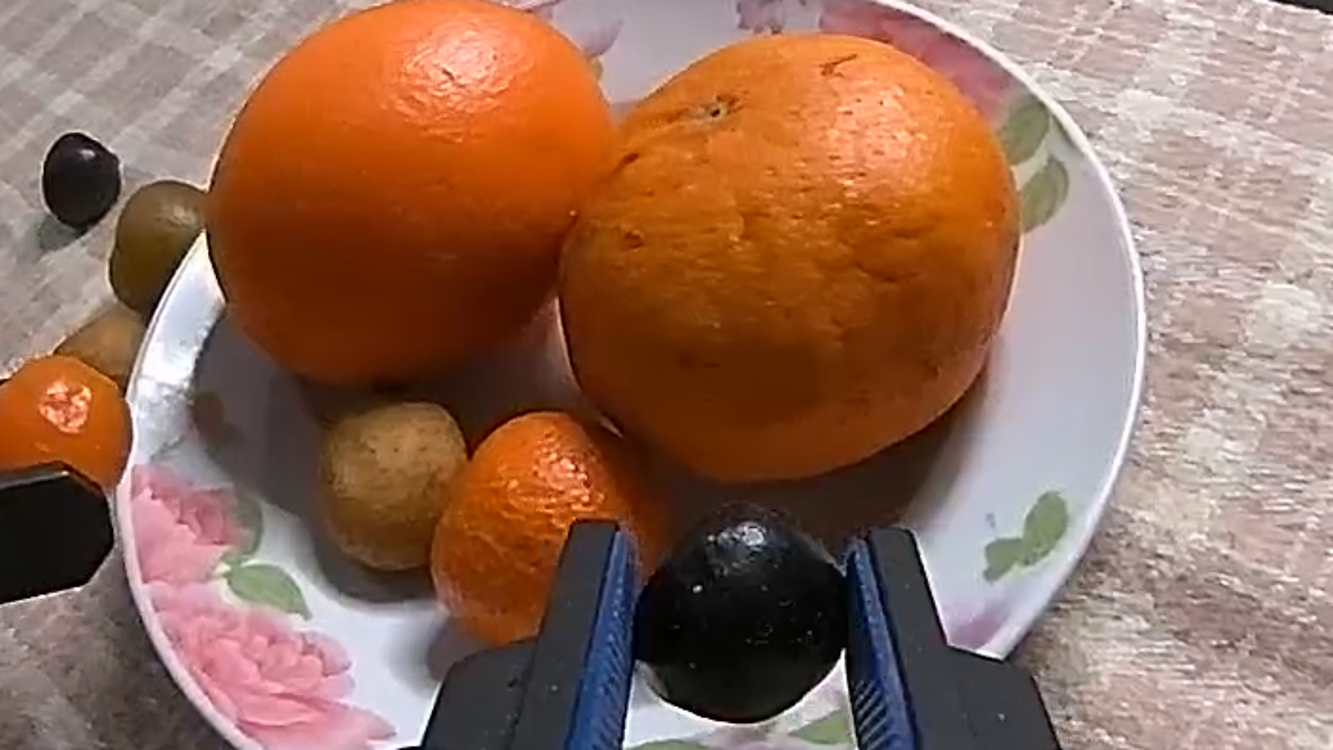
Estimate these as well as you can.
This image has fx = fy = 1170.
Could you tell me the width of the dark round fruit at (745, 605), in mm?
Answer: 23 mm.
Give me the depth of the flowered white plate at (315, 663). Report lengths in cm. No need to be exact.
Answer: 17 cm.
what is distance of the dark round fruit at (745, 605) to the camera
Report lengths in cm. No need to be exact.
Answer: 12 cm.
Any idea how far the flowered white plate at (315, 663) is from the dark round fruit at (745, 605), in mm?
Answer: 86 mm.
